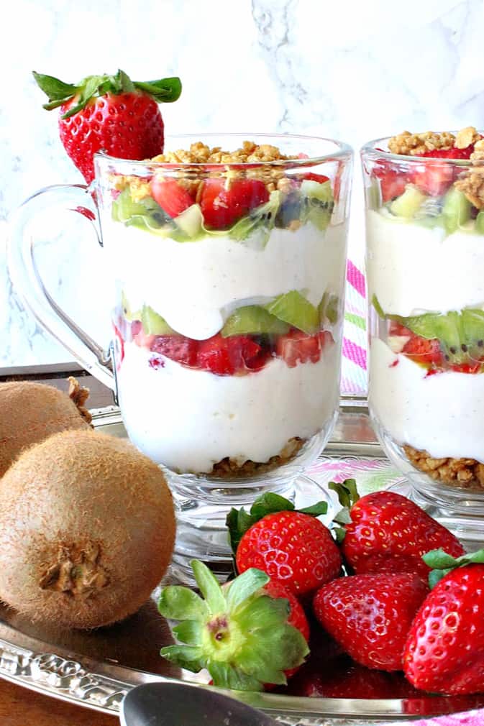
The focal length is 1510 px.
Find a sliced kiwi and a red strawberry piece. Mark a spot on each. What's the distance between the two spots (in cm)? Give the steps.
Sliced kiwi: at (253, 322), depth ~ 50.3 cm
Red strawberry piece: at (109, 117), depth ~ 53.2 cm
Difference in the image plane ~ 8.9 cm
Depth difference = 53.2 - 50.3 = 2.9 cm
Straight-line distance = sqrt(difference in the image plane**2 + depth difference**2) = sqrt(8.9**2 + 2.9**2) = 9.4 cm
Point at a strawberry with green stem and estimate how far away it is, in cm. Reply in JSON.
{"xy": [232, 630], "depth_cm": 43.4}
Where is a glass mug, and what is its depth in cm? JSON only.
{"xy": [215, 311], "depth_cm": 50.2}
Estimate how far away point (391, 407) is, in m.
0.534
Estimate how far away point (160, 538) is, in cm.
47.6
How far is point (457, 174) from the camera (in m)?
0.486
